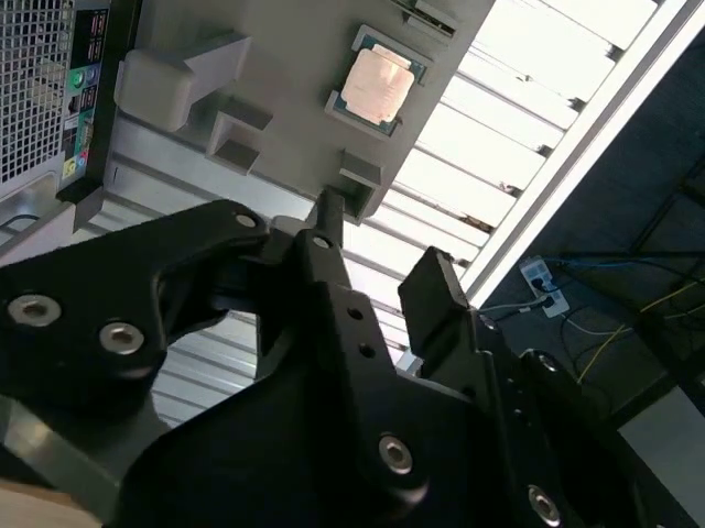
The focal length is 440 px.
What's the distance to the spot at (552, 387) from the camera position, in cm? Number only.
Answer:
10.4
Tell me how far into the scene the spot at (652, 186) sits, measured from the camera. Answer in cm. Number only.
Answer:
119.0
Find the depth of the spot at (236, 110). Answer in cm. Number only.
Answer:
31.5
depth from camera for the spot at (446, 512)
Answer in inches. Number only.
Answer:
2.5
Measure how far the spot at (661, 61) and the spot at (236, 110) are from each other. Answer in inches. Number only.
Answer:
12.1
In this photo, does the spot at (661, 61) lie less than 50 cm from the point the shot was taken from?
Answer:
Yes
